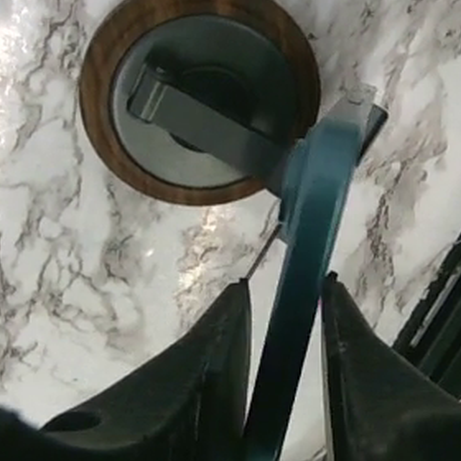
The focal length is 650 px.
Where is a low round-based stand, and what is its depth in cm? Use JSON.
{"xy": [211, 38], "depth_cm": 23.8}
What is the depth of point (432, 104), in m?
0.28
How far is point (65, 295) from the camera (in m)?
0.29
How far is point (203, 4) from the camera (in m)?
0.23
